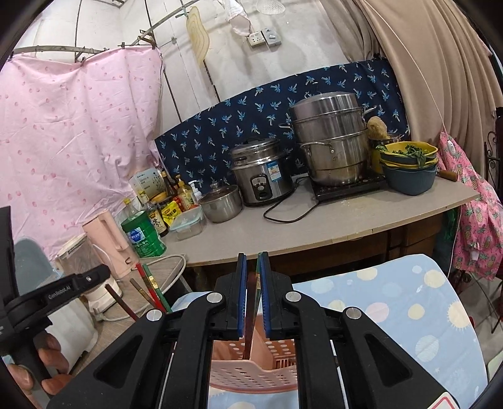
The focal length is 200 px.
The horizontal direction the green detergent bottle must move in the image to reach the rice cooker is right.
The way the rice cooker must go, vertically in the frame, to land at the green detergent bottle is down.
